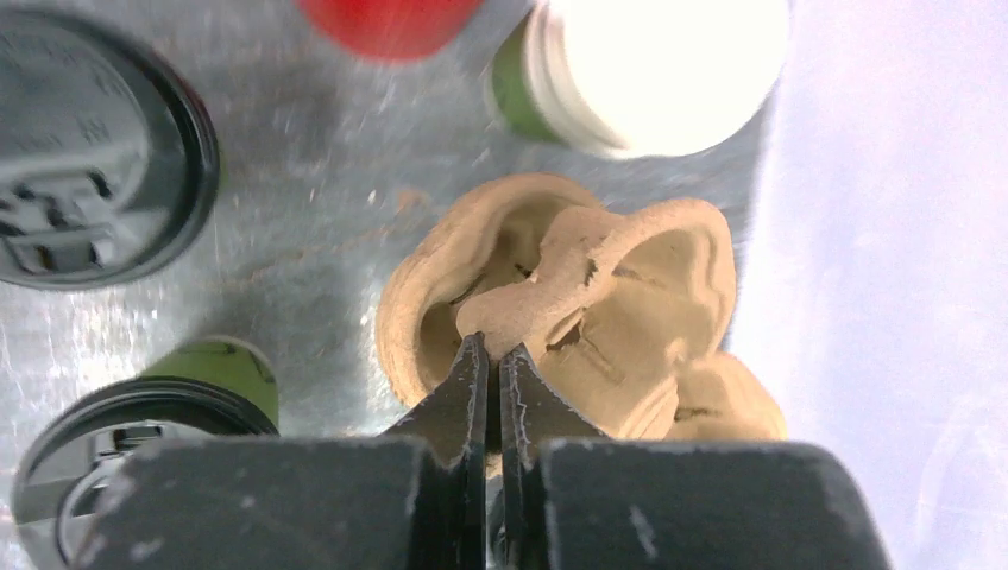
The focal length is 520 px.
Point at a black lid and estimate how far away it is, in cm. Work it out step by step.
Position in the image: (109, 160)
Edge pixels: (109, 31), (109, 284)
Apparent size = 284 - 31 = 253 px
Physical size ≈ 8.0 cm
Depth = focal length × physical size / apparent size = 520 × 8.0 / 253 = 16.4 cm
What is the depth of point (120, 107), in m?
0.159
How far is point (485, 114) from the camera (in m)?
0.312
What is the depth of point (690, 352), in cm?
17.3
